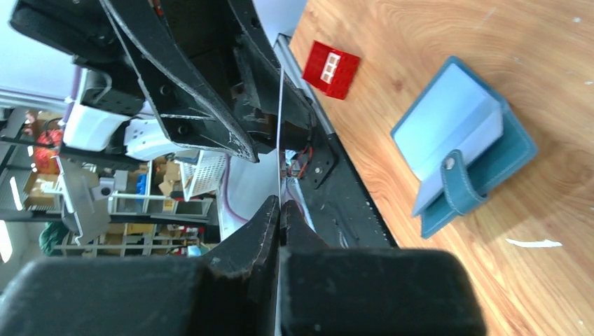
How much greater is the camera distance to the point at x=106, y=160 than to the point at x=365, y=45? No need to be exact.
8 centimeters.

If you stretched a string from the point at x=106, y=160 straight to the point at x=354, y=69, how long would it be? No need to be exact.
42 centimeters.

camera to the point at x=74, y=220 distance pls
No need to be exact.
62 centimeters.

Checking: how far is the point at x=154, y=131 from the point at x=530, y=14? No need to be exact.
48 centimeters.

Guess how far the point at x=354, y=69 is from the lens. No need to be exact.
42 centimeters.

distance from camera to the point at x=530, y=14? No need to be exact.
24 centimeters.

Checking: how far is the point at x=154, y=131 from my camera right now? No need to be exact.
48 centimeters.

